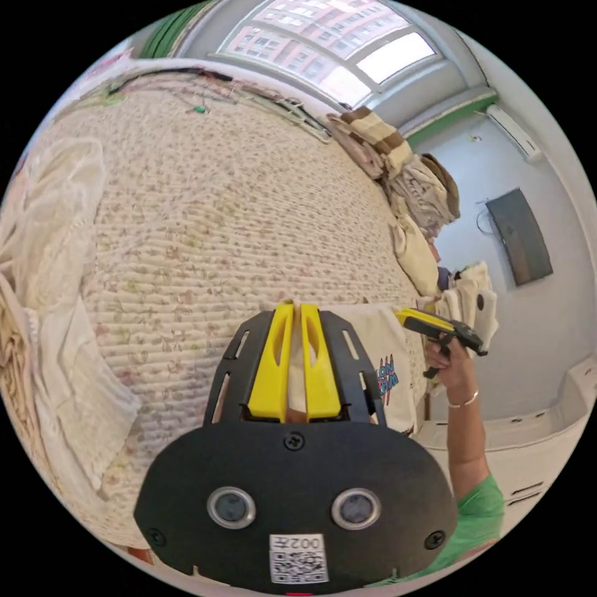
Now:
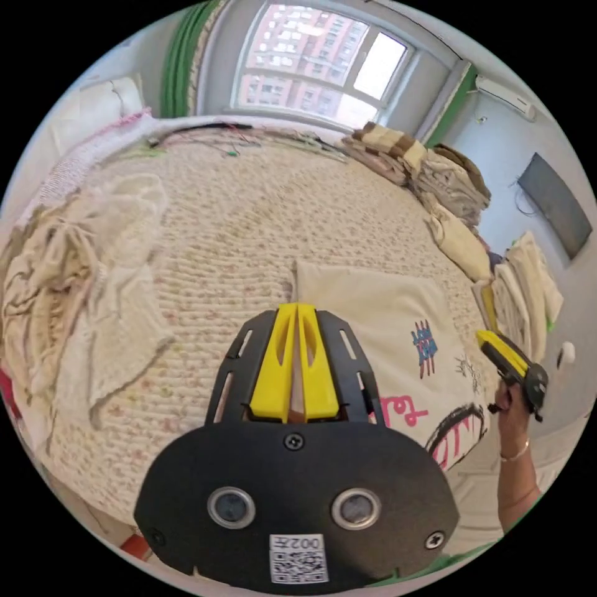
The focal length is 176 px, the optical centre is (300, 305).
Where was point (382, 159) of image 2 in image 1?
[365, 149]
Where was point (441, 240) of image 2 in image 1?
[402, 254]
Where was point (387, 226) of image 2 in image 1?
[356, 234]
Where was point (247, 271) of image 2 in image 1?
[208, 302]
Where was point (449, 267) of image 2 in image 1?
[402, 282]
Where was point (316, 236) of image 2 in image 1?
[287, 248]
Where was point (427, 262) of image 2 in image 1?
[385, 278]
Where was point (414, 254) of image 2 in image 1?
[375, 267]
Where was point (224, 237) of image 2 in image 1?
[176, 250]
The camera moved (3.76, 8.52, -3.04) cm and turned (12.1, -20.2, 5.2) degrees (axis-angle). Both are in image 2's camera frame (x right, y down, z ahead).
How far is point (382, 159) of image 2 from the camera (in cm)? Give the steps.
Match in image 1: (365, 149)
Lens distortion: too large to triangulate
Depth ≈ 54.8 cm
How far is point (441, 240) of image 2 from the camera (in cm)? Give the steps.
Match in image 1: (402, 254)
Lens distortion: too large to triangulate
Depth ≈ 39.2 cm
